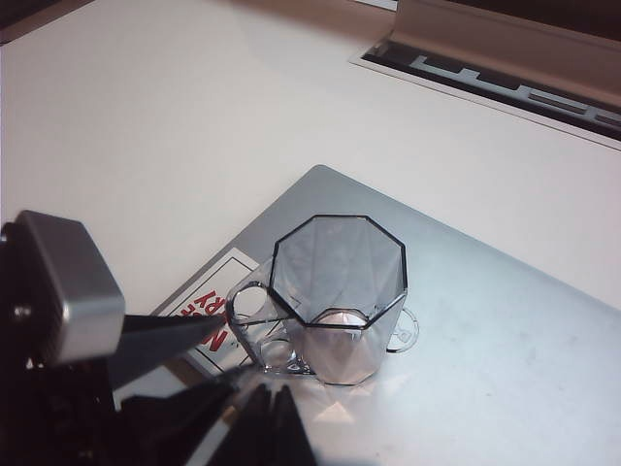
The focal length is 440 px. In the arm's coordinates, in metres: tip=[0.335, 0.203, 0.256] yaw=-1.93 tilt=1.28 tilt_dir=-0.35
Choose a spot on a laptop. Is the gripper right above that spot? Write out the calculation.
Laptop: at (485, 369)
Where the gripper would land: below the image
Gap right in the image ≈ 0.118 m
Gap up in the image ≈ 0.100 m
Image right, in the arm's axes = (cos(yaw), sin(yaw)) = (cos(-1.93), sin(-1.93)) = (-0.352, -0.936)
Image up, in the arm's axes = (-sin(yaw), cos(yaw)) = (0.936, -0.352)
Move = gap right * image right + gap up * image up = 0.118 * (-0.352, -0.936) + 0.100 * (0.936, -0.352) = (0.052, -0.146) m
Target = tip + move = (0.335, 0.203) + (0.052, -0.146) = (0.387, 0.057) m
Distance to move = sqrt(0.052^2 + (-0.146)^2) = 0.155 m
Lined up (within 0.02 m)? 0.155 >= 0.02, so no
